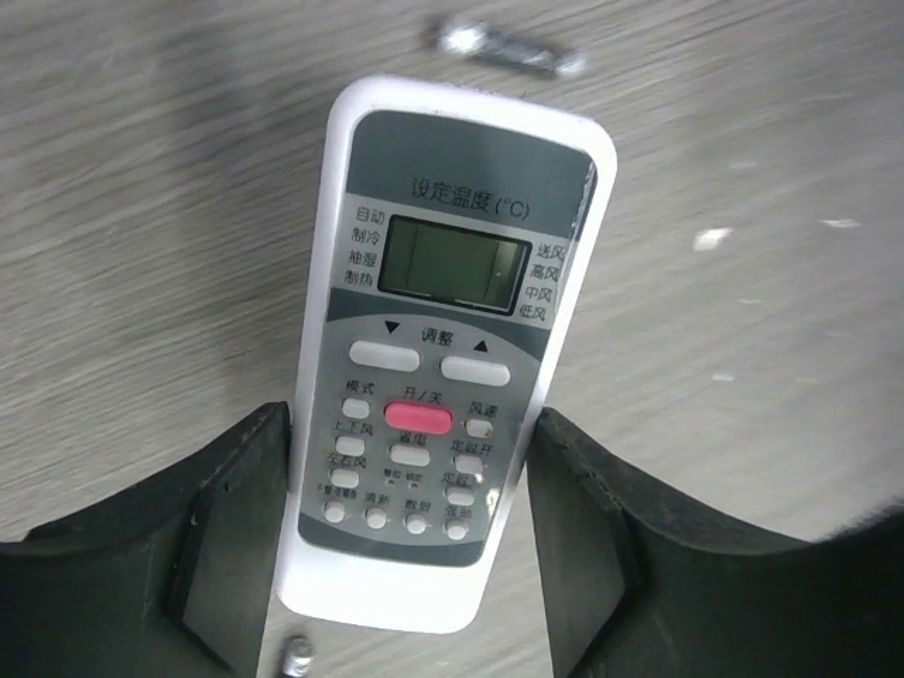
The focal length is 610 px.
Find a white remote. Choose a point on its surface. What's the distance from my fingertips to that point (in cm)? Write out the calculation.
Where the fingertips would meet: pixel (402, 416), depth ≈ 14.9 cm
White remote: pixel (466, 182), depth ≈ 11.0 cm
Forward = object depth - fingertip depth = 11.0 - 14.9 = -3.9 cm
Right of the fingertips ≈ 1.2 cm
Down from the fingertips ≈ -4.7 cm
Straight-line distance = √(forward² + right² + down²) = √((-3.9)² + 1.2² + (-4.7)²) = 6.2 cm
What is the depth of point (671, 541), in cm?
6.2
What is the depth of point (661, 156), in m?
0.207
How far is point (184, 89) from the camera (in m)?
0.155
